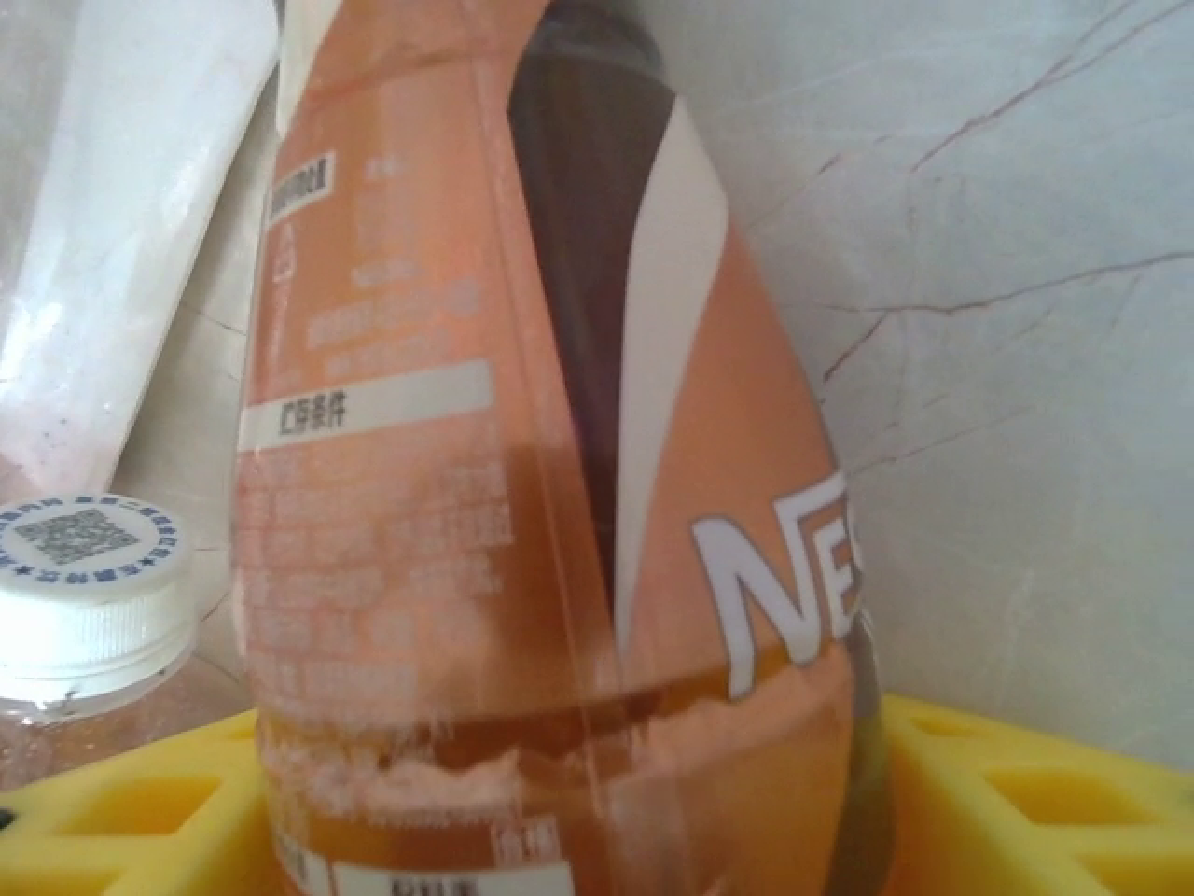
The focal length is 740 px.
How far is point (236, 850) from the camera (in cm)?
6.0
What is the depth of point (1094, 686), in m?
0.077
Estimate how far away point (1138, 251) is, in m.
0.068
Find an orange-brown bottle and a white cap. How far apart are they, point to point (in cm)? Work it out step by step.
Orange-brown bottle: at (541, 467), depth ≈ 5.4 cm
White cap: at (86, 587), depth ≈ 9.9 cm
Difference in the image plane ≈ 6.7 cm
Depth difference = 9.9 - 5.4 = 4.5 cm
Straight-line distance = √(difference in the image plane² + depth difference²) = √(6.7² + 4.5²) = 8.1 cm
